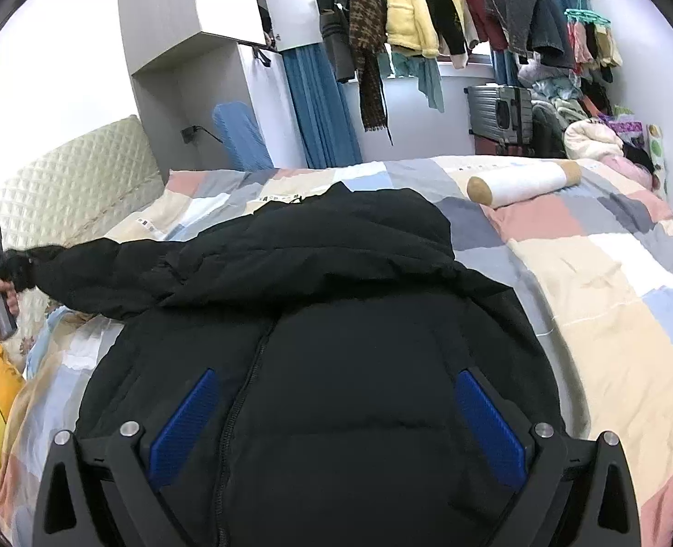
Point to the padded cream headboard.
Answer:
[64,191]

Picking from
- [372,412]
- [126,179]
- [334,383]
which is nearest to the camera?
[372,412]

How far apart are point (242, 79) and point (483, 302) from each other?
5.120 feet

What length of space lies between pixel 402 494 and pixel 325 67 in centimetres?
232.8

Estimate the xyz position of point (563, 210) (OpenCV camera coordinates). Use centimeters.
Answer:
(49.3, -14.4, 45.4)

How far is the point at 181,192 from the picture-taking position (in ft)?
2.969

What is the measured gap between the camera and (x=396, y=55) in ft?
4.436

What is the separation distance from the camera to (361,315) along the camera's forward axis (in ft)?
0.911

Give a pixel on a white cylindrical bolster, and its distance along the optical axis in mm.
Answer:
[524,185], 486 mm

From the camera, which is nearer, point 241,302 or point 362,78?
point 241,302

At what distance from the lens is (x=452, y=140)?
2.056 meters

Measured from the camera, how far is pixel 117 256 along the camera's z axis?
0.447 m

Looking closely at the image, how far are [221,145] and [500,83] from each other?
6.750 feet

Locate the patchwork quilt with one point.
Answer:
(592, 284)

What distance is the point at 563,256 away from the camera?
0.343m

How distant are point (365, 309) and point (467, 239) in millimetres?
251

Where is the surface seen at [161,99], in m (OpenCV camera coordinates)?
(-0.946, -0.964, 1.098)

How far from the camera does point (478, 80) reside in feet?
5.475

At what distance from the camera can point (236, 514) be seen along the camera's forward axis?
0.402ft

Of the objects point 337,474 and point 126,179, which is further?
point 126,179
